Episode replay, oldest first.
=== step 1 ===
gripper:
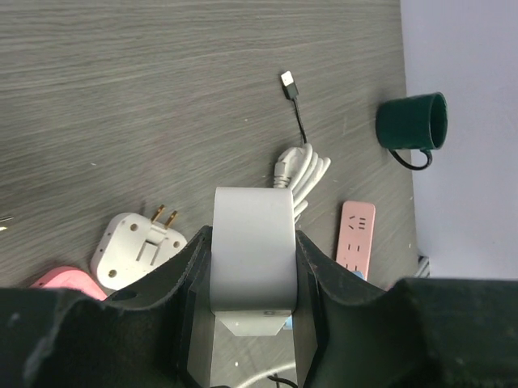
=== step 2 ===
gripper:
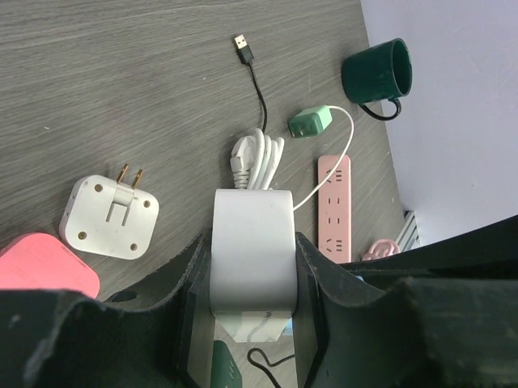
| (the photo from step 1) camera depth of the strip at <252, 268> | 113 mm |
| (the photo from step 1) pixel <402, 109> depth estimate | 496 mm |
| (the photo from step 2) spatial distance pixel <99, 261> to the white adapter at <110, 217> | 39 mm |
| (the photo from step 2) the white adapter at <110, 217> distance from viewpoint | 239 mm |
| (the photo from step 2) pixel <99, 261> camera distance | 248 mm |
